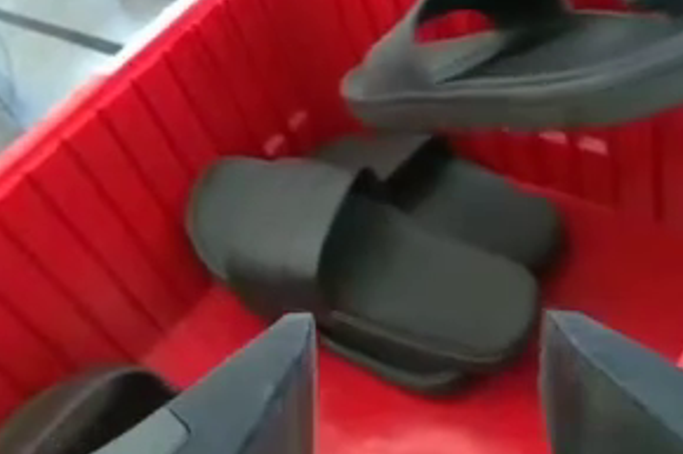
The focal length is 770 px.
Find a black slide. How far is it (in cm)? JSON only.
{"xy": [314, 250], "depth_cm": 47.1}
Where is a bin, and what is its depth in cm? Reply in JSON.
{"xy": [45, 281], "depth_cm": 50.6}
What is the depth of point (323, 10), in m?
0.60
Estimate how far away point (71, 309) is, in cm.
52.8
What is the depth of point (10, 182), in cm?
47.0
